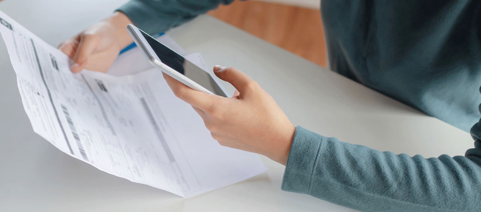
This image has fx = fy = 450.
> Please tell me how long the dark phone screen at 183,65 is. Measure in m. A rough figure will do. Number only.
0.12
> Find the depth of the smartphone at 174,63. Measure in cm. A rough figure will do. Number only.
47
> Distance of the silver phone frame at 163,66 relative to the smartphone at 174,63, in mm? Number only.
33
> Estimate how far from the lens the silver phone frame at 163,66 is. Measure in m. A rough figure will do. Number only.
0.43
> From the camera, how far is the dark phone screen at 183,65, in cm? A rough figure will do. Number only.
49
